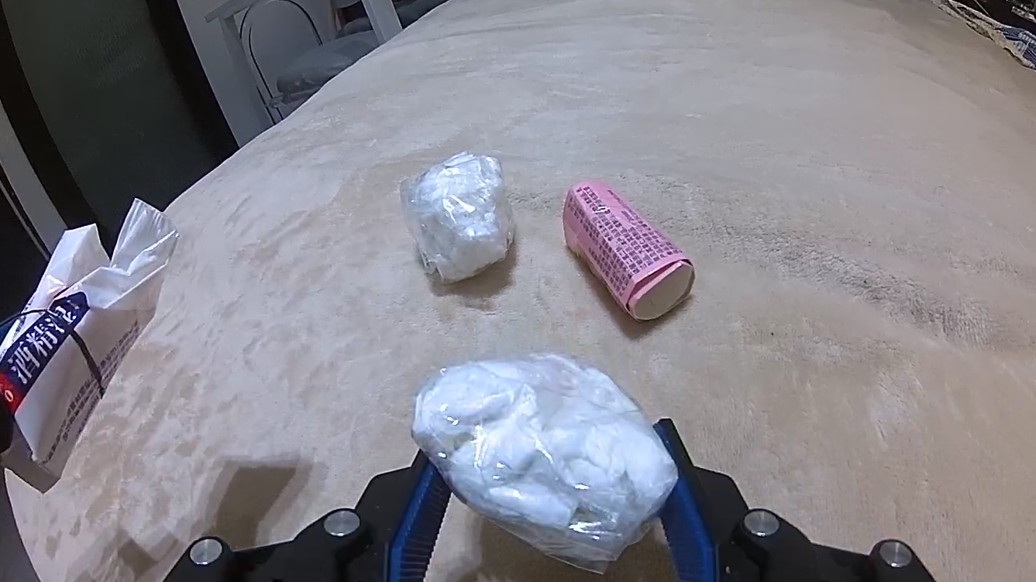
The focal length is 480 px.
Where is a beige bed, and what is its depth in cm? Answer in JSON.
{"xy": [825, 129], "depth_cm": 26.5}
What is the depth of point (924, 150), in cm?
23.6
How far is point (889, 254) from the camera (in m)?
0.186
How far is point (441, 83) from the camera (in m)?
0.426
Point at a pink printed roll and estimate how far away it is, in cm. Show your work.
Pixel: (628, 249)
Edges: (595, 275), (648, 222)
Size in pixels = √((648 − 595)² + (275 − 222)²) = 75 px
Physical size ≈ 3.1 cm
Depth = focal length × physical size / size in pixels = 480 × 3.1 / 75 = 19.8 cm
